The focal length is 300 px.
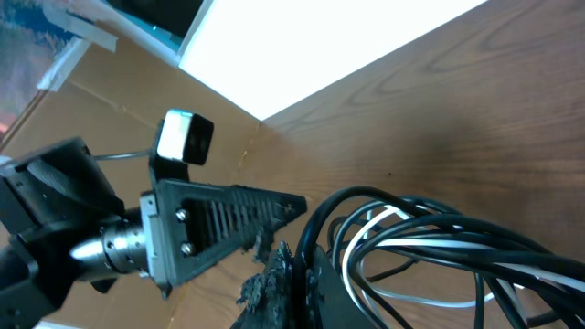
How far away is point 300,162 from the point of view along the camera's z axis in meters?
0.721

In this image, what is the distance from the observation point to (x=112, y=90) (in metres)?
0.873

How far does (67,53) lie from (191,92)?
13.72 inches

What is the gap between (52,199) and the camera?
21.8 centimetres

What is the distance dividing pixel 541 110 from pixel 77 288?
1048mm

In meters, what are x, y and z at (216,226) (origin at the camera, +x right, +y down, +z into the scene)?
(-0.048, 0.041, 0.192)

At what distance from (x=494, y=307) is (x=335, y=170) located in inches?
13.85

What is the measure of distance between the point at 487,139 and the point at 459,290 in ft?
0.597

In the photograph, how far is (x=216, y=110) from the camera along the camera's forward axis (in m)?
1.034

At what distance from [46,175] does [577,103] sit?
19.08 inches

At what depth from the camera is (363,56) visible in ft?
2.222

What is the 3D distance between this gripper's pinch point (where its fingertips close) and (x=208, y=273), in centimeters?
82.2

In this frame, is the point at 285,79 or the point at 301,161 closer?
the point at 301,161

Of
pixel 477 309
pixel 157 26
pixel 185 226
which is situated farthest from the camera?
pixel 157 26

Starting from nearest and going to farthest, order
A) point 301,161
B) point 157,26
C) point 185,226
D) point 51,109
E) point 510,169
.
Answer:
point 185,226
point 510,169
point 301,161
point 51,109
point 157,26

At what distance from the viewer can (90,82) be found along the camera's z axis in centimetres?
84.5

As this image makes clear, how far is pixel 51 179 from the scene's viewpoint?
0.711 feet

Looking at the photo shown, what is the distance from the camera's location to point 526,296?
0.849 feet

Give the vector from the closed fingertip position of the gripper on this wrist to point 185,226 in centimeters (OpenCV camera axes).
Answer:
(-6.6, 0.5, 9.3)

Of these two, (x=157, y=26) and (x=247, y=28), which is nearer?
(x=247, y=28)

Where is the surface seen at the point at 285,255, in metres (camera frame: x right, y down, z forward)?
(-0.001, 0.027, 0.087)

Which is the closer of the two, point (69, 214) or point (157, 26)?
point (69, 214)

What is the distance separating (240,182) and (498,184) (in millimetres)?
762

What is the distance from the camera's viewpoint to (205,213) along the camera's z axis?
19.4 centimetres

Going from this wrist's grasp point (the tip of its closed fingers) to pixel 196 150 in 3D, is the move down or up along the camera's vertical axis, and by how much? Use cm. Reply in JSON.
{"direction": "up", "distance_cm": 4.6}

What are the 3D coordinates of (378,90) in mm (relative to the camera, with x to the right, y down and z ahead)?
(180, -148, 598)

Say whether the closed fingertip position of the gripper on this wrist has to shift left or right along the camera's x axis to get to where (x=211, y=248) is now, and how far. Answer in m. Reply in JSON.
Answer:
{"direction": "left", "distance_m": 0.050}
